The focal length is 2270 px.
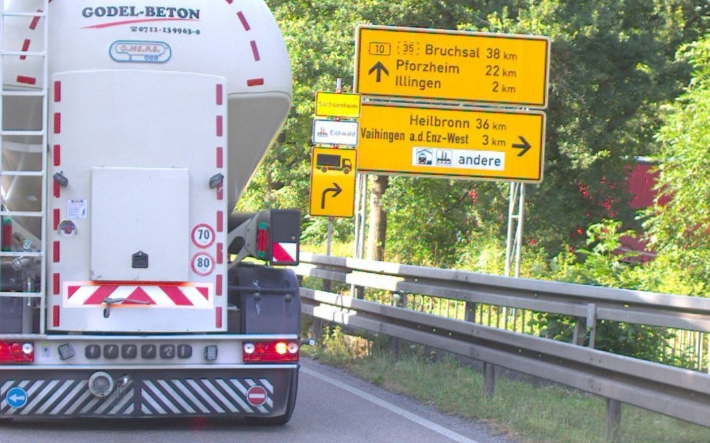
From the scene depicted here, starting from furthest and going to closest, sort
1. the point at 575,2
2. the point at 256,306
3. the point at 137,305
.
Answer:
the point at 575,2
the point at 256,306
the point at 137,305

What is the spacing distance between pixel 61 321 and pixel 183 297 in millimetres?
912

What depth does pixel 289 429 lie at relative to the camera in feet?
57.3

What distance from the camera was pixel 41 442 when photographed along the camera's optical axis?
16.2m

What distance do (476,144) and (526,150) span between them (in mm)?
717

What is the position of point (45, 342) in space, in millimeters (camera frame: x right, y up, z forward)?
(-2270, -887, 16581)

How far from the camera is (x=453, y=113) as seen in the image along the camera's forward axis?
31.7 m

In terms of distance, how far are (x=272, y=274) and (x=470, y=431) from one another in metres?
1.96

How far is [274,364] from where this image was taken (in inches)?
660

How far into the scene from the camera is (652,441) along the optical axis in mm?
17146

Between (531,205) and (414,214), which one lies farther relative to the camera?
(414,214)

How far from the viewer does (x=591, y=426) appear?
1799cm

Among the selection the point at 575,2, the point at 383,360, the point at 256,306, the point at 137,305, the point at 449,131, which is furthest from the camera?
the point at 575,2

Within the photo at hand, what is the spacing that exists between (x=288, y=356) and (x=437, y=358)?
6739 mm

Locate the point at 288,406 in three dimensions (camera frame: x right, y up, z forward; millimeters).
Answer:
(-493, -1371, 16874)

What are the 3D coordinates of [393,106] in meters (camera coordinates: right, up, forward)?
(0.54, 1.59, 31.56)

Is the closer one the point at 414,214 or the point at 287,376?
the point at 287,376

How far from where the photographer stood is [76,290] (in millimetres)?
16631

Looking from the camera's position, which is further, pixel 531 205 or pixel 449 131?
pixel 531 205

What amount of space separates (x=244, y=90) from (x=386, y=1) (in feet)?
67.5

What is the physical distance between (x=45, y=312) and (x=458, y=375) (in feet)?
20.3

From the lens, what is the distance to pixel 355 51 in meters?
37.6

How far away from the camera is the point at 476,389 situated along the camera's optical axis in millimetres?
20432
